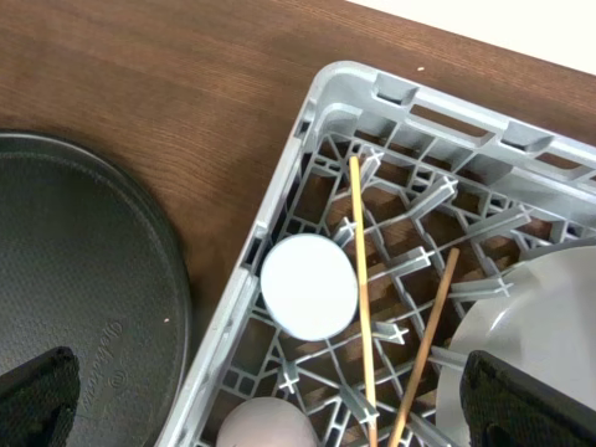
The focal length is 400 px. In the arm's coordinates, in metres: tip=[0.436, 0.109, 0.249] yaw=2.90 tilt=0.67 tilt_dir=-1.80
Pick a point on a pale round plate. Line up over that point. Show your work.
Pale round plate: pixel (576, 329)
Going straight down, the gripper lands at: (272, 336)
Error right in the picture ≈ 0.221 m
Error up in the picture ≈ 0.006 m
Picture right, in the arm's axes = (cos(yaw), sin(yaw)) = (cos(2.90), sin(2.90)) = (-0.971, 0.239)
Picture up, in the arm's axes = (-sin(yaw), cos(yaw)) = (-0.239, -0.971)
Move = error right × picture right + error up × picture up = 0.221 × (-0.971, 0.239) + 0.006 × (-0.239, -0.971) = (-0.216, 0.047) m
New position = tip + move = (0.436, 0.109) + (-0.216, 0.047) = (0.220, 0.156) m
Distance to move = √((-0.216)² + 0.047²) = 0.221 m
Lined up already (within 0.02 m)? 0.221 ≥ 0.02, so no
